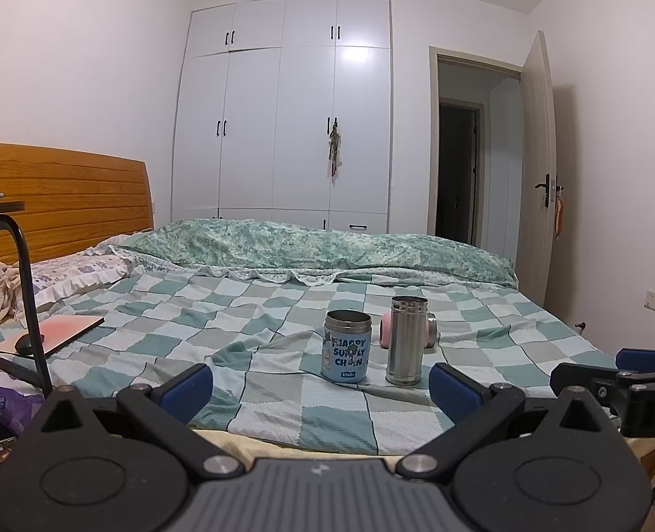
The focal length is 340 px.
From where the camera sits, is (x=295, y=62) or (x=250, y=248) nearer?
(x=250, y=248)

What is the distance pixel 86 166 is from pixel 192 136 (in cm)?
116.2

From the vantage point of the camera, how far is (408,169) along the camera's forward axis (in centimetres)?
236.5

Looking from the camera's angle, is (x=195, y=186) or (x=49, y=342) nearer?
(x=49, y=342)

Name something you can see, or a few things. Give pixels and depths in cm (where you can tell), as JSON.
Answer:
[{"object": "pink cup", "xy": [388, 328]}, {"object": "steel cup", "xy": [406, 340], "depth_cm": 54.7}, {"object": "bed", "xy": [260, 379], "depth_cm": 53.0}, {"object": "blue cup", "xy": [346, 345], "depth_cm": 53.2}]

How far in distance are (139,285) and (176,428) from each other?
1.138m

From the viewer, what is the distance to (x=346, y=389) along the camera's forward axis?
52.7cm

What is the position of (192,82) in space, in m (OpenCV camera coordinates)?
(-1.108, -1.523, 2.362)

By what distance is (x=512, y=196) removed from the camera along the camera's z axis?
10.728ft

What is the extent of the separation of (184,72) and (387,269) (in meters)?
2.422

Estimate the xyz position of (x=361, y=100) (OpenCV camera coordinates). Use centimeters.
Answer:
(25.1, -122.7, 230.1)

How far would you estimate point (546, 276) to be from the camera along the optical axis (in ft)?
5.639

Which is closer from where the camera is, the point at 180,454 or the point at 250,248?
the point at 180,454

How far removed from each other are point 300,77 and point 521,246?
211.8 cm

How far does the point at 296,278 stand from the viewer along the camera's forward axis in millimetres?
1224

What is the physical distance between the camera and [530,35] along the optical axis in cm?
205.2

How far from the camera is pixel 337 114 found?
2.335 m

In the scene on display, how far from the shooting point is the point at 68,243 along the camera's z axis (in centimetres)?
128.5
